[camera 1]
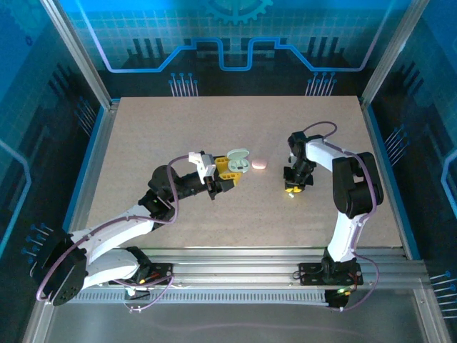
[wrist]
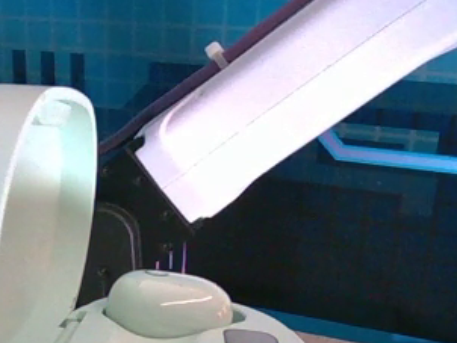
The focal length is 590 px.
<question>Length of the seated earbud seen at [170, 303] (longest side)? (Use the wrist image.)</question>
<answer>0.020 m end to end.</answer>
